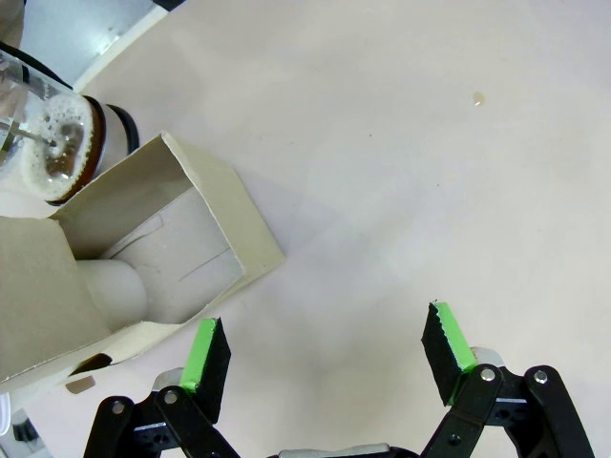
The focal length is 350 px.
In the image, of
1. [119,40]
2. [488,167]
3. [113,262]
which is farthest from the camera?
[119,40]

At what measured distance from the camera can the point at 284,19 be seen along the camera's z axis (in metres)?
0.253

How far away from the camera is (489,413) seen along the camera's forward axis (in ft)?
0.233

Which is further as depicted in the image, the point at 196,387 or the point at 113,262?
the point at 113,262

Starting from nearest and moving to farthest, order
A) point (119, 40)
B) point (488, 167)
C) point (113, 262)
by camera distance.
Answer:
1. point (488, 167)
2. point (113, 262)
3. point (119, 40)

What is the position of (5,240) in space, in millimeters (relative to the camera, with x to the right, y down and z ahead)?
(-140, 3, 118)

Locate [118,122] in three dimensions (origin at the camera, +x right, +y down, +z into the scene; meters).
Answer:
(-0.154, -0.092, 0.248)

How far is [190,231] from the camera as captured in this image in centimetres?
25.5

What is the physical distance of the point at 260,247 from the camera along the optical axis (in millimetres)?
205

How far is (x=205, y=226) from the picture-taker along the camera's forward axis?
9.97 inches

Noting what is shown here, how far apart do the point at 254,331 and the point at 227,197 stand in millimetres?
104

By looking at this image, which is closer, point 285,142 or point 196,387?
point 196,387

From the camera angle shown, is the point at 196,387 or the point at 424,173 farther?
the point at 424,173

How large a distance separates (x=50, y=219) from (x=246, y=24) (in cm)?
22.0

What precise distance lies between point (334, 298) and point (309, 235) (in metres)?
0.047

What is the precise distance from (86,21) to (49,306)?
6.865 feet

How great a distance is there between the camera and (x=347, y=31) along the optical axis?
245mm

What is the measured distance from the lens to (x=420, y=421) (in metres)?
0.222

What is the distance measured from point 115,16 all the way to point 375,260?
6.394 feet

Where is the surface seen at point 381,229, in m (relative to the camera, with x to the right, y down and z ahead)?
(0.052, -0.003, 0.234)

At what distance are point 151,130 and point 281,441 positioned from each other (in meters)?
0.275

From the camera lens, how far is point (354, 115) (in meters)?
0.241

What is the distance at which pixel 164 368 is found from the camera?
0.253 m
